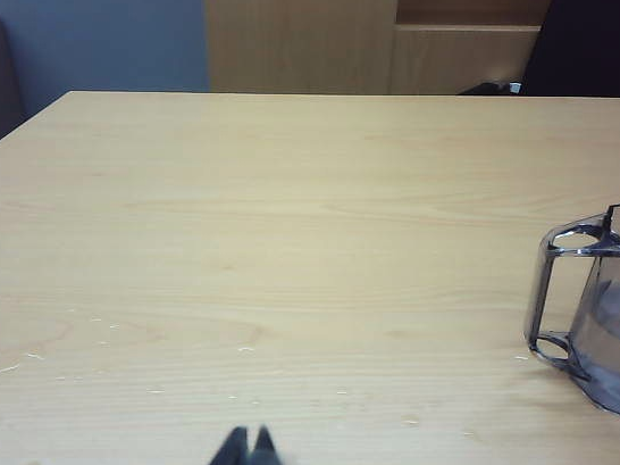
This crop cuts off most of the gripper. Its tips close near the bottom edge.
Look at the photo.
Give the lateral move that would center the gripper on the mug. (Unit: cm) Tell me briefly.
17.4 cm right.

how far ahead of the gripper tips is the mug along its axis
(Unit: cm) Tell me briefly.
I'd say 15.6 cm.

